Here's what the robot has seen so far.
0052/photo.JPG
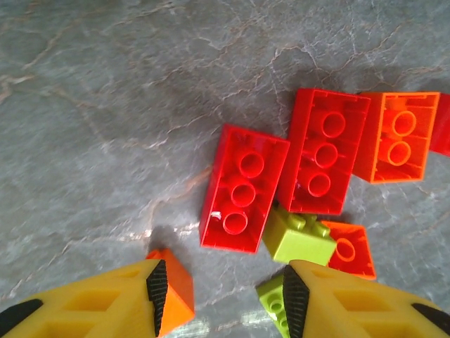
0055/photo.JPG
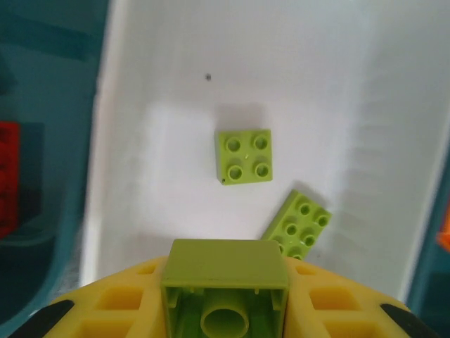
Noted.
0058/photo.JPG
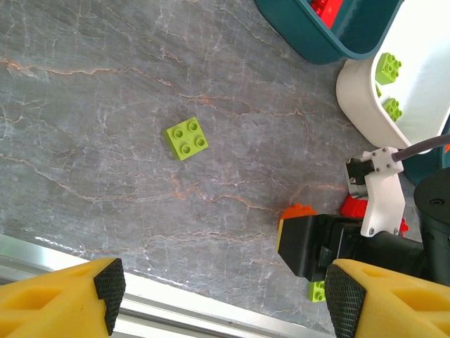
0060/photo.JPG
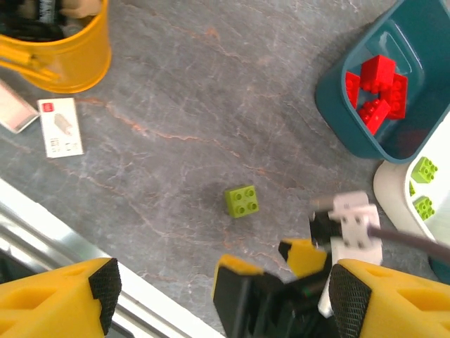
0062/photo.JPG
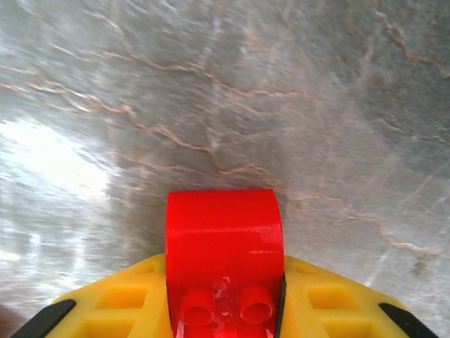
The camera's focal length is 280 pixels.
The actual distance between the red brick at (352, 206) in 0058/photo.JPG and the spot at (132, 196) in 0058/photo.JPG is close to 28 cm.
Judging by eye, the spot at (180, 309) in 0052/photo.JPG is 14 cm from the camera.
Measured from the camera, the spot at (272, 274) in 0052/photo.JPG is 18 cm away.
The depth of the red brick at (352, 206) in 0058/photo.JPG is 37 cm.
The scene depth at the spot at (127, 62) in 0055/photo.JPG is 14 cm.
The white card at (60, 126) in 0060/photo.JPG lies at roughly 26 cm from the camera.
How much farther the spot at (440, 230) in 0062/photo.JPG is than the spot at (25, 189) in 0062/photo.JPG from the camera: 3 cm.
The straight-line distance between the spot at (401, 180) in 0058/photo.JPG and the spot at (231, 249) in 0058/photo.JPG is 32 cm.
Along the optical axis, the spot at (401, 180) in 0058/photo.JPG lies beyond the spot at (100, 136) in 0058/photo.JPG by 20 cm.
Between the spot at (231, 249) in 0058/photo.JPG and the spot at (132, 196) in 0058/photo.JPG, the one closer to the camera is the spot at (132, 196) in 0058/photo.JPG.
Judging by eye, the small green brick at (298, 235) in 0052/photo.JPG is 14 cm from the camera.
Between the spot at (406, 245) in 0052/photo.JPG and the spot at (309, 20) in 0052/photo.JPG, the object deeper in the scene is the spot at (406, 245) in 0052/photo.JPG.
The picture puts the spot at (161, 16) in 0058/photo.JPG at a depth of 26 cm.
